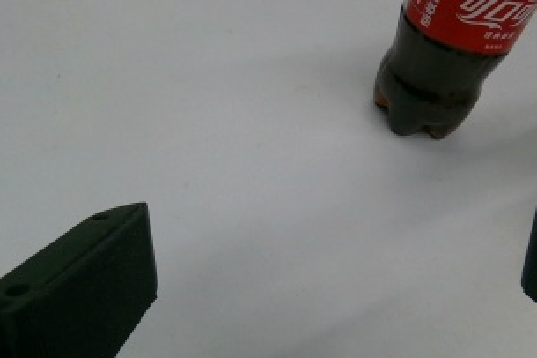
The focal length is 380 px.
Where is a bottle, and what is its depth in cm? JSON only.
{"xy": [456, 34], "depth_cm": 17.9}
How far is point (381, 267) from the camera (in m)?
0.186
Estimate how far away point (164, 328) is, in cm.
15.3
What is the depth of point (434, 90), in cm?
20.8
